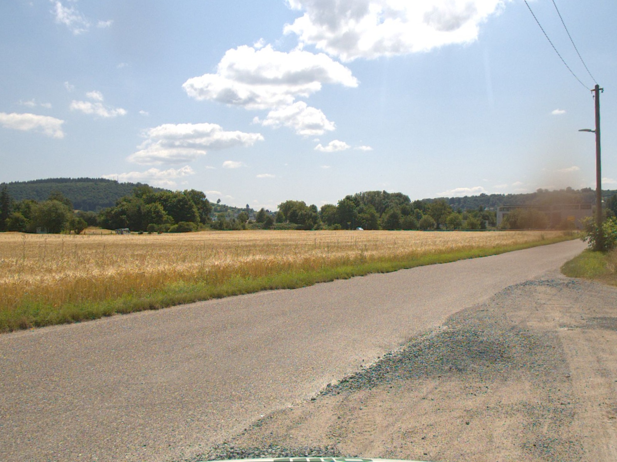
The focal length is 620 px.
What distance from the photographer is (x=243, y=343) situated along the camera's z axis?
7648mm

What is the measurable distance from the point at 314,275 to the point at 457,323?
6706 mm

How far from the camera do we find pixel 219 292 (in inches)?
486

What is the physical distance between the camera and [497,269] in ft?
66.6

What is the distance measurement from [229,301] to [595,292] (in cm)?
802

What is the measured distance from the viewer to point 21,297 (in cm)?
1013

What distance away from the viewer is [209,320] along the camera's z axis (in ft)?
31.1

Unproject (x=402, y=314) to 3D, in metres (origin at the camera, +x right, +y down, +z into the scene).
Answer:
(1.56, 1.33, 10.43)

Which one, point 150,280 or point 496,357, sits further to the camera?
point 150,280

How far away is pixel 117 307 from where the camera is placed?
10028 mm

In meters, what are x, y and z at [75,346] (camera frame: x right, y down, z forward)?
(-2.76, 1.30, 7.28)

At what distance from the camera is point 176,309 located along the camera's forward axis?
1069cm

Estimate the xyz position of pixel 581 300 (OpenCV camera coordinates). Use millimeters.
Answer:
(5389, 1314, 12478)

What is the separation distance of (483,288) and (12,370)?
37.1ft

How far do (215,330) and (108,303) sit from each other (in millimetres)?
2394

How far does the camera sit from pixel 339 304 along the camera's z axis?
37.4 ft

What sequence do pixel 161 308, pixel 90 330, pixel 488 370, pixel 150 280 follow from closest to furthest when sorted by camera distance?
pixel 488 370, pixel 90 330, pixel 161 308, pixel 150 280

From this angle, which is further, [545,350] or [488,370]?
[545,350]

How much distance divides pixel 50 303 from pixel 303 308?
431 cm

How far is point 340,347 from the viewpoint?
772 centimetres

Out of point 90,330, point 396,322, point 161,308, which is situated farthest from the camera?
point 161,308

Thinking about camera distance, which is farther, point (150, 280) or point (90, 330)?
point (150, 280)

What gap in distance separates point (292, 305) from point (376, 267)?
9090mm
